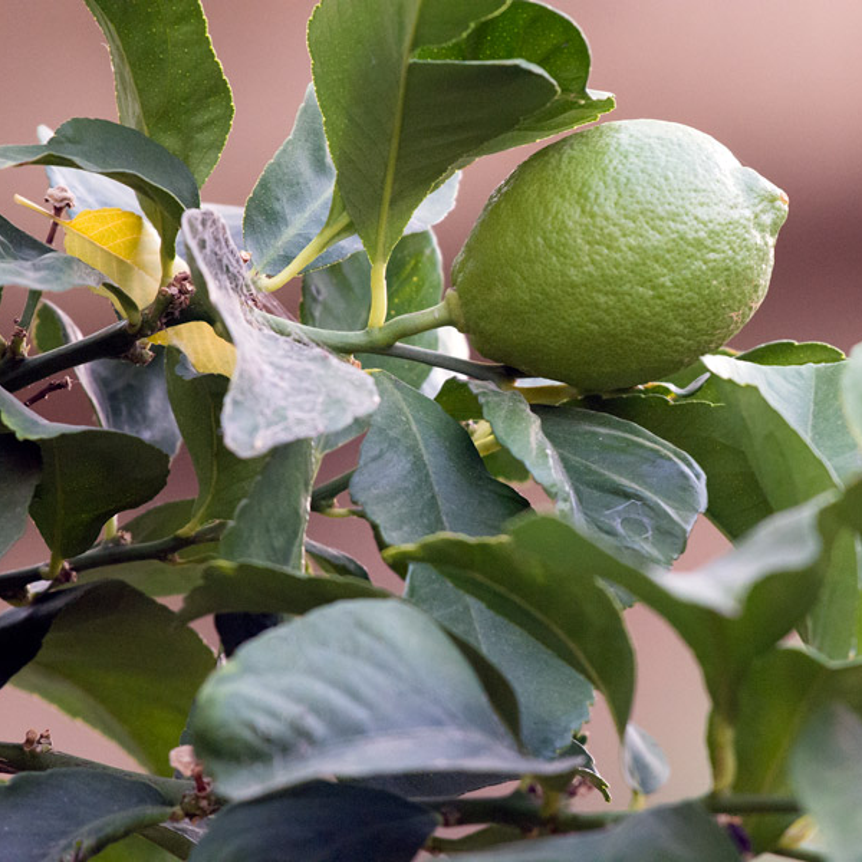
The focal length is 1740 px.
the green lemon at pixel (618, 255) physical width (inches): 2.4
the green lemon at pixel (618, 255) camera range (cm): 40.4
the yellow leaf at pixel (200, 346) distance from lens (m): 0.450
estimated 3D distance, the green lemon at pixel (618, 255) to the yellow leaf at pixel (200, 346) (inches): 4.6
